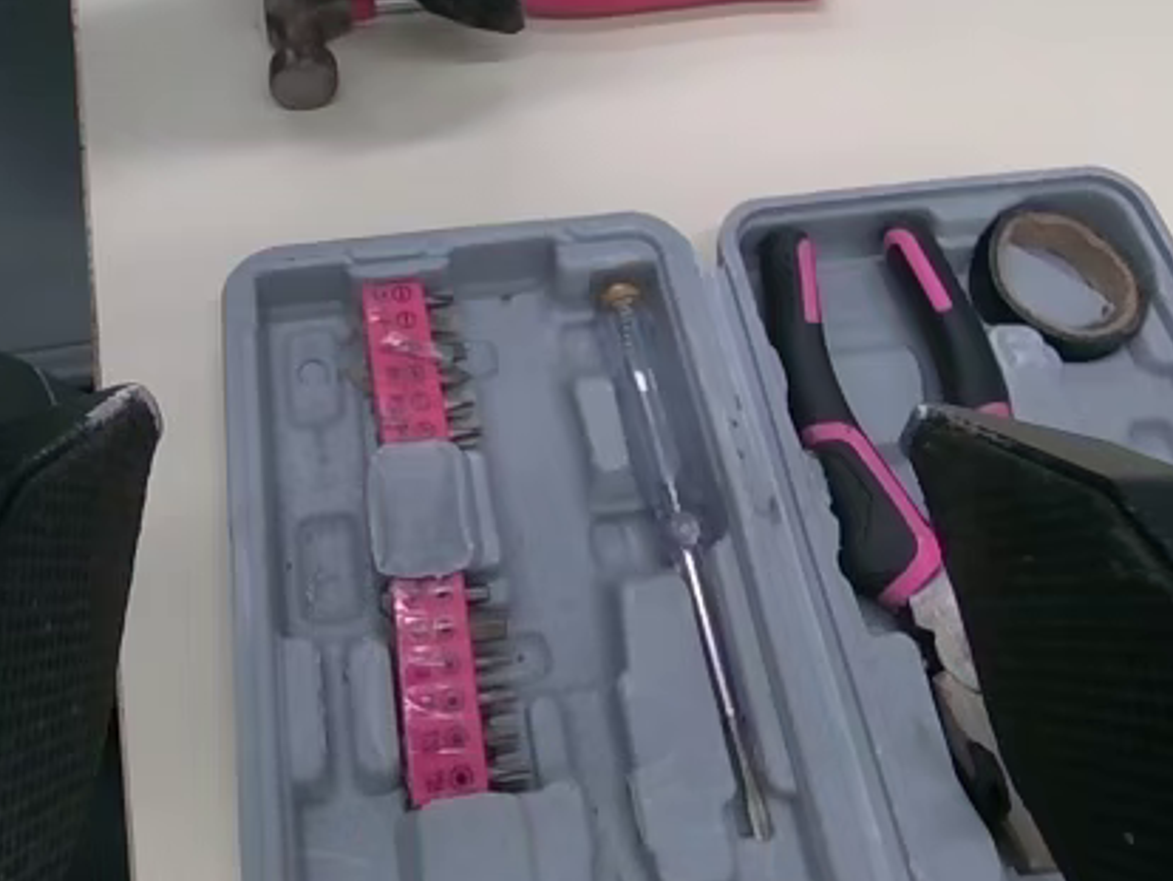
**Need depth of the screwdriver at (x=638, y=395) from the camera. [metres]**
I'd say 0.275 metres.

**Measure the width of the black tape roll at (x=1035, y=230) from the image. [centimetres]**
4.5 centimetres, roughly.

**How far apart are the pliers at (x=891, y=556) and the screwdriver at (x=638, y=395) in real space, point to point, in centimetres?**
About 6.9 centimetres.

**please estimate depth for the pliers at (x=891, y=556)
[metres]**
It's 0.250 metres away.

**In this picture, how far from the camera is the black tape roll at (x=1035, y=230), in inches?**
Its depth is about 11.8 inches.

